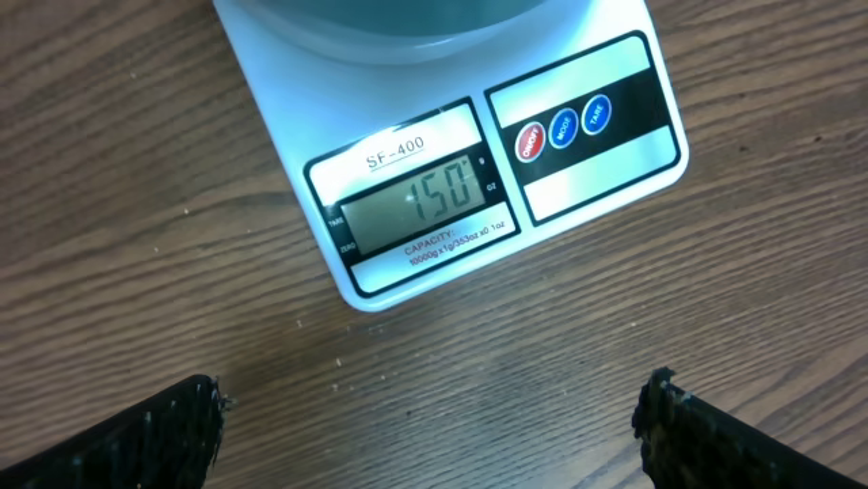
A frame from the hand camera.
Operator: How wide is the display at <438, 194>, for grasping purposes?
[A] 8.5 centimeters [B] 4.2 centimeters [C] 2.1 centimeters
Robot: C
